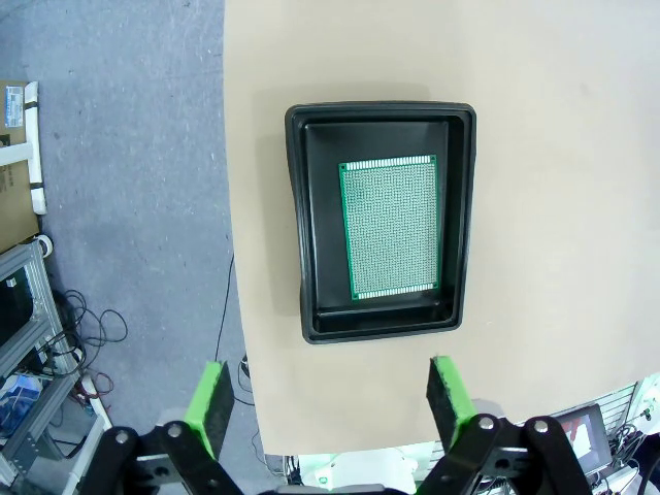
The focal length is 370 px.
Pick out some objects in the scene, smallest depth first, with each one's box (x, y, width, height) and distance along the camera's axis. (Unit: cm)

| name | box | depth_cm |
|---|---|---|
| black plastic tray | [286, 101, 189, 242] | 27.3 |
| green perforated circuit board | [339, 155, 101, 145] | 29.8 |
| black monitor | [557, 404, 55, 70] | 59.9 |

